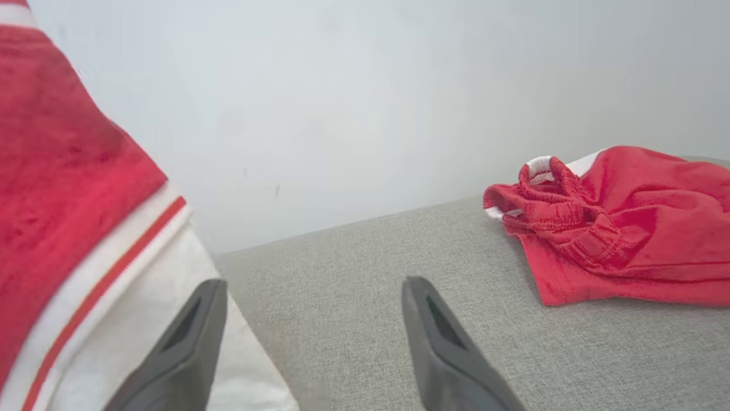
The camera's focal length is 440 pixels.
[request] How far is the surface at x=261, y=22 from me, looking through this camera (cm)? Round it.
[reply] The camera is 49cm from the surface at x=261, y=22.
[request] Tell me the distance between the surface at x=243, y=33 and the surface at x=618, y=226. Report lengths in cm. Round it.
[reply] I get 41cm.
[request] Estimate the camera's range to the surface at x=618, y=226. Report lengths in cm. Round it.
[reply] Roughly 27cm from the viewpoint.
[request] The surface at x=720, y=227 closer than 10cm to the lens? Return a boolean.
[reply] False
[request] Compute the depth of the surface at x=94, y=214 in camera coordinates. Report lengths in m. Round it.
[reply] The depth is 0.14m.
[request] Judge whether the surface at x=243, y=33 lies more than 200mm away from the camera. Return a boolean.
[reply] True
